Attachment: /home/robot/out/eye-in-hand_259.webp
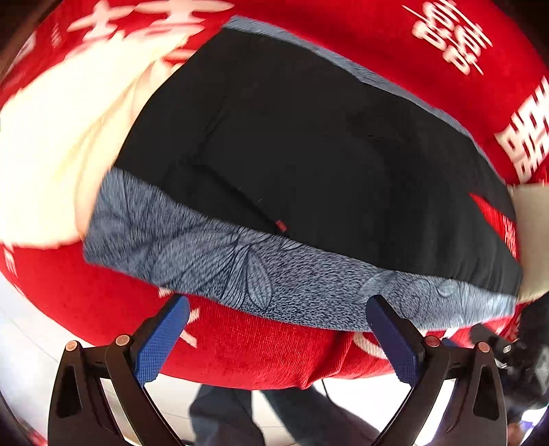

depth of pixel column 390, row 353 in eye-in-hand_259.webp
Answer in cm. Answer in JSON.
{"value_cm": 7.3}
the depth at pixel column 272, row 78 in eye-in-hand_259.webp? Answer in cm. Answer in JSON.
{"value_cm": 17.0}
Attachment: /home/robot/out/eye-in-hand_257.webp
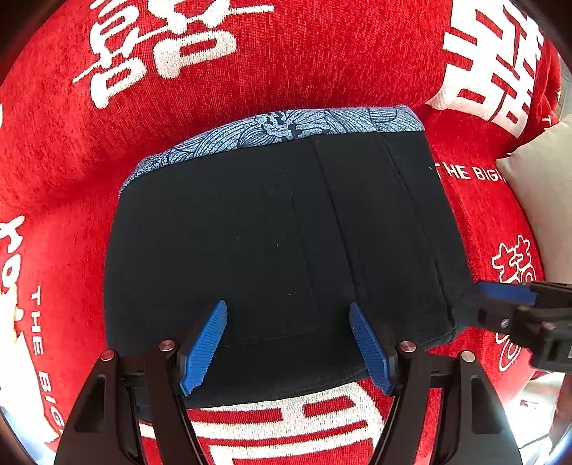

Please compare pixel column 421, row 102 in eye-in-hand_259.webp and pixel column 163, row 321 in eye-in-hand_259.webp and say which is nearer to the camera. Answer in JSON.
{"value": "pixel column 163, row 321 in eye-in-hand_259.webp"}
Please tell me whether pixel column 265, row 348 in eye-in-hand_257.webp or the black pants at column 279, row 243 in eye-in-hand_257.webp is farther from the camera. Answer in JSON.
{"value": "black pants at column 279, row 243 in eye-in-hand_257.webp"}
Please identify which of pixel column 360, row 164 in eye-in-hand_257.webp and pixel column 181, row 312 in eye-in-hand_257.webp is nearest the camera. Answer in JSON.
{"value": "pixel column 181, row 312 in eye-in-hand_257.webp"}
